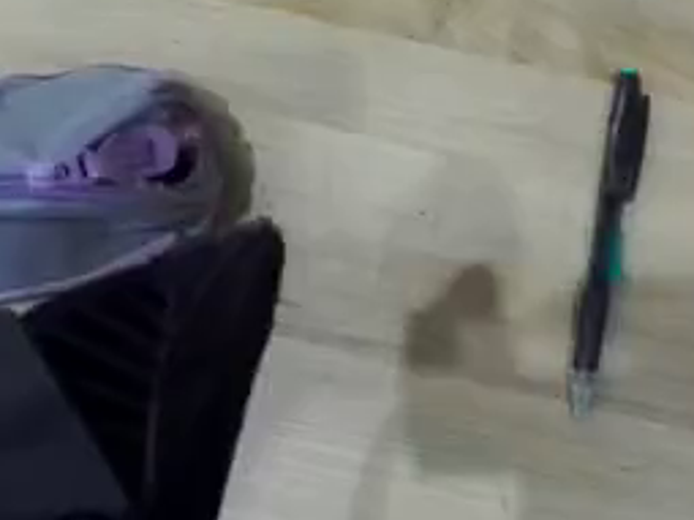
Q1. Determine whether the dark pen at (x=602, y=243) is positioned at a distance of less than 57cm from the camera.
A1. yes

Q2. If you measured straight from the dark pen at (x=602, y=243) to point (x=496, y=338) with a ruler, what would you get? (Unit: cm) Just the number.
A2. 6.0

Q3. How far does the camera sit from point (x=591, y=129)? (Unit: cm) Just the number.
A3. 41.7

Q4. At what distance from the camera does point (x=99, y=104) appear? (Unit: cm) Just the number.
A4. 37.6

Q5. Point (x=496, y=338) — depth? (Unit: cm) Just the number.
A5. 41.7

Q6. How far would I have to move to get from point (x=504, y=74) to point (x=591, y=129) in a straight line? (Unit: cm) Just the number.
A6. 4.5

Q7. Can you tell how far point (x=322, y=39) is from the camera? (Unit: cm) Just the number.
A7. 43.8

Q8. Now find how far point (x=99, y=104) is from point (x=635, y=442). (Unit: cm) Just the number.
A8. 24.7

